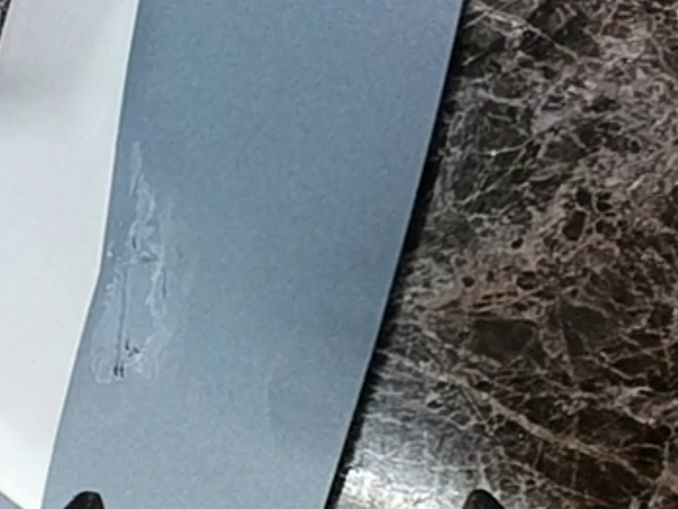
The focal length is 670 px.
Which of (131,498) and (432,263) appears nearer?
(432,263)

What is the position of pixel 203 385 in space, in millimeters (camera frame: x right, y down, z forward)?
(-34, 34, 164)

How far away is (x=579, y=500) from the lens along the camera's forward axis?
4.82 inches

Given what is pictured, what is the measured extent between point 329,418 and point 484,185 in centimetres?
6.2

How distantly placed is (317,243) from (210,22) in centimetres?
6.4

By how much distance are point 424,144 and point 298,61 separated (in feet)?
0.123

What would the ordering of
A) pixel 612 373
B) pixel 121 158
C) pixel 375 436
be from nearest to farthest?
pixel 612 373 → pixel 375 436 → pixel 121 158

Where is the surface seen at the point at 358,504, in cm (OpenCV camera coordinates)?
(0.5, 5.7, 14.5)

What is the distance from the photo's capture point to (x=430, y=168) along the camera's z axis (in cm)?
13.5

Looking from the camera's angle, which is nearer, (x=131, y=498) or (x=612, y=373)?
(x=612, y=373)

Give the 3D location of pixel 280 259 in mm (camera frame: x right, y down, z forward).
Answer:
(-13, 1, 153)

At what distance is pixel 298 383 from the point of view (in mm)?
151

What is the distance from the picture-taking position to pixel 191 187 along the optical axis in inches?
6.48

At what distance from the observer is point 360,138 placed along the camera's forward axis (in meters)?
0.143

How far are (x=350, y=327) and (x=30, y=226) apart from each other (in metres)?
0.116

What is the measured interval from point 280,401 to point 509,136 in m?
0.079

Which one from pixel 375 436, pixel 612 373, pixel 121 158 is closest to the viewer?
pixel 612 373

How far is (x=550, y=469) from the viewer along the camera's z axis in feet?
0.411

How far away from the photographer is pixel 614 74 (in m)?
0.117

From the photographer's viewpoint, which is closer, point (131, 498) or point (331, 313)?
point (331, 313)

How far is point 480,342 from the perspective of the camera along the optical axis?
0.132 m

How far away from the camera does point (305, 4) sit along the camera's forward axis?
0.484ft
